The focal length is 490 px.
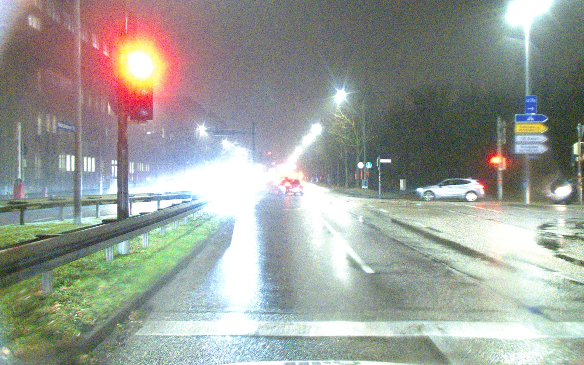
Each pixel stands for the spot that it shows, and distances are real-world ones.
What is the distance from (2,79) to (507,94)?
39.9m

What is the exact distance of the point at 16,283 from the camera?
4063 mm

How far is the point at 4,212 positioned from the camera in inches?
511

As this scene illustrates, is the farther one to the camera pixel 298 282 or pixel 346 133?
pixel 346 133

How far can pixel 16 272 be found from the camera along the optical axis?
4063mm

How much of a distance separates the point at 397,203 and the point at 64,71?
42.1 meters

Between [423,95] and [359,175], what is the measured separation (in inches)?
923

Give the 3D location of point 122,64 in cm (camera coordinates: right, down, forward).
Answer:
(-305, -192, 859)

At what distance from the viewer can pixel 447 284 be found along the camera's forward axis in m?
7.38

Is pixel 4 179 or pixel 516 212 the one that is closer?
pixel 516 212

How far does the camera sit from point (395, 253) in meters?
10.4

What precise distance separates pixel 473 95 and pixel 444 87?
1609 cm

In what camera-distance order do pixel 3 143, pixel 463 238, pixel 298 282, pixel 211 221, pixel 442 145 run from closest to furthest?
pixel 298 282 → pixel 463 238 → pixel 211 221 → pixel 3 143 → pixel 442 145

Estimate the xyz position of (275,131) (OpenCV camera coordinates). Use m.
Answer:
(-1.80, -3.89, 41.92)

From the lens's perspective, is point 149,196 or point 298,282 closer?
point 298,282

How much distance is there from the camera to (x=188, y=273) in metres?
8.02

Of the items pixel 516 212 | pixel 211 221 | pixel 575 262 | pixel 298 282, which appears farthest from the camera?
pixel 516 212

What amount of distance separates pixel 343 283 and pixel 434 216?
12.3m

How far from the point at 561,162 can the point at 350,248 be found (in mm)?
47259

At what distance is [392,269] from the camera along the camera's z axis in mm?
8623

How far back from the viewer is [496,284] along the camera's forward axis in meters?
7.42

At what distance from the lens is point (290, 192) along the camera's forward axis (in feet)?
138

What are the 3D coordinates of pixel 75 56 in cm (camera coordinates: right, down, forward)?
(-584, -309, 1297)
